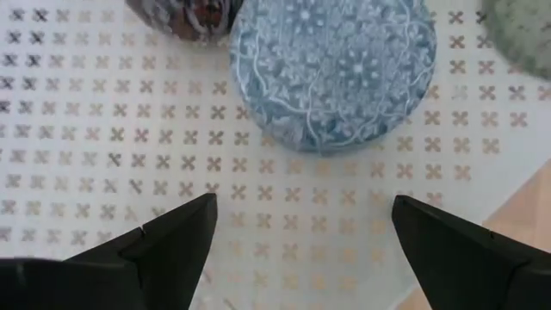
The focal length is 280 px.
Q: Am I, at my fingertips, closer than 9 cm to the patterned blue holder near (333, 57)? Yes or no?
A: Yes.
